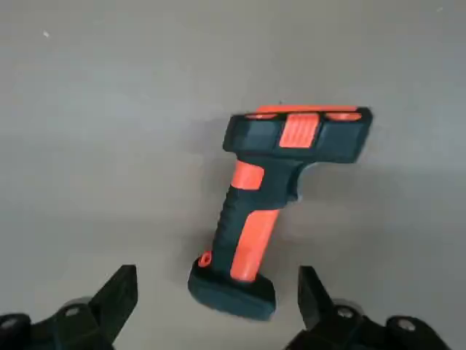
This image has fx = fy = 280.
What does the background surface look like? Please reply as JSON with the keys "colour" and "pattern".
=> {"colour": "pale grey", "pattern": "plain"}
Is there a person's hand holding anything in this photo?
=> No, no hand is visible.
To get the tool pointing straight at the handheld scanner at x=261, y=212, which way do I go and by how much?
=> right: 2.8 cm, up: 1.8 cm
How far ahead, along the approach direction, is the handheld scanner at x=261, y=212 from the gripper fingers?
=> 6.2 cm
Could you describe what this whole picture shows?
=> A dark handheld device with a pistol-style grip and bright orange-red panels sits against a plain, pale grey surface. Two black gripper fingers reach in from the bottom left and bottom right corners.
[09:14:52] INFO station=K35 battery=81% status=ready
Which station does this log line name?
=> The log line names station K35.
